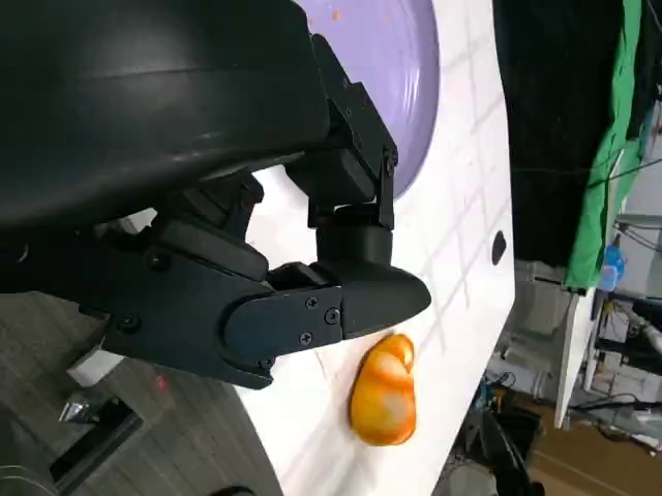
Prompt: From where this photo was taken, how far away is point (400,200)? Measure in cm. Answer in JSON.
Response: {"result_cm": 38.1}

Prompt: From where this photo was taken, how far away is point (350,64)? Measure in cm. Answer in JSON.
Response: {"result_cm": 29.4}

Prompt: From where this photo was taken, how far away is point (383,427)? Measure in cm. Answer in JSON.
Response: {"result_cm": 36.1}

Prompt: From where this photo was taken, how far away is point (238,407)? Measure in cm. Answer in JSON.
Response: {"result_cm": 27.7}

